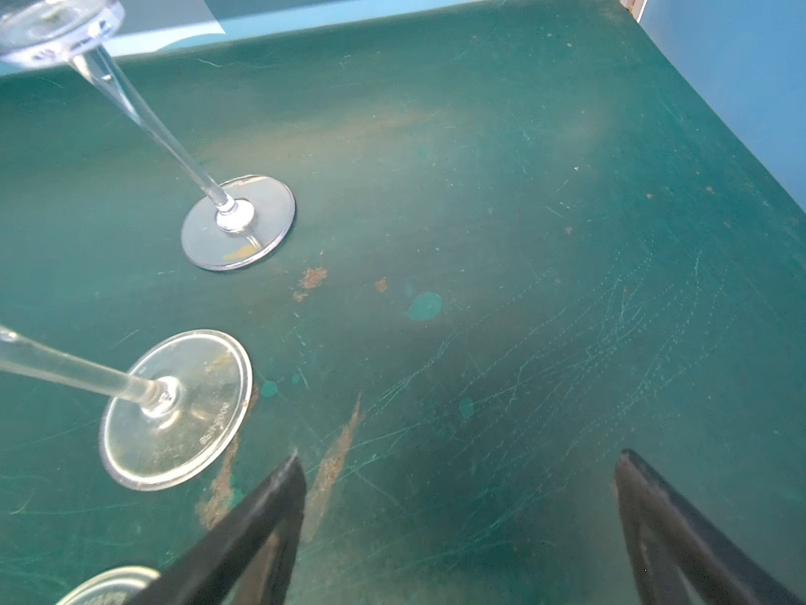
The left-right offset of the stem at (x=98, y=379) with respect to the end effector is 13.6 centimeters to the left.
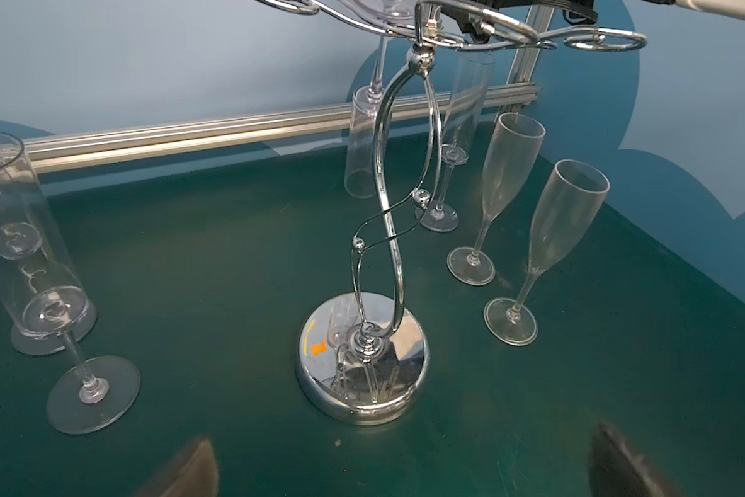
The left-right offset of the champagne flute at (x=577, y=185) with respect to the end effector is 18.4 centimeters to the right.
